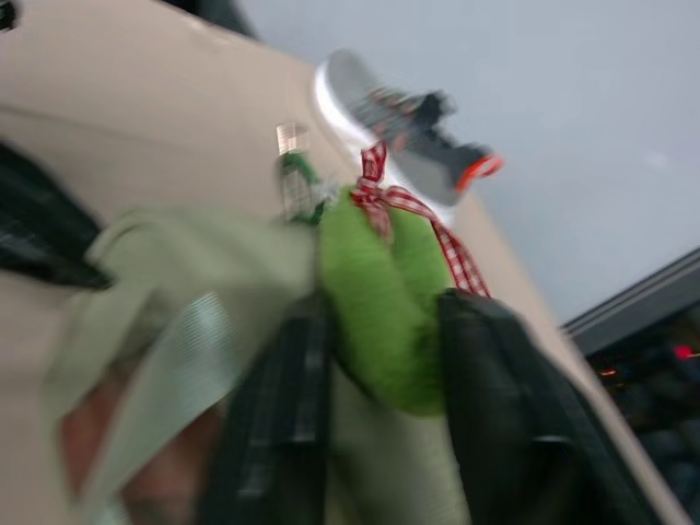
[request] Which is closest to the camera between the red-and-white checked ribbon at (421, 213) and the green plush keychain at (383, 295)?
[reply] the green plush keychain
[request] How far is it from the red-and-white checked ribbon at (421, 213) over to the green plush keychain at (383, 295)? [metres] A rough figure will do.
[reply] 0.05 meters
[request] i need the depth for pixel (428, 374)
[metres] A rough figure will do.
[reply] 0.08 meters
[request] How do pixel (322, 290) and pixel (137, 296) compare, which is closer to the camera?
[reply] pixel (322, 290)
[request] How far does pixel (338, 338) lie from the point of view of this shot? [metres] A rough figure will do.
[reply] 0.09 meters
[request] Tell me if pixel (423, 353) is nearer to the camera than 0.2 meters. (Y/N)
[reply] Y
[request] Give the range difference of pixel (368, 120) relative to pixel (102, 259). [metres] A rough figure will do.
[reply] 0.33 meters
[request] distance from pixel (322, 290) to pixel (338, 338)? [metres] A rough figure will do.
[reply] 0.01 meters
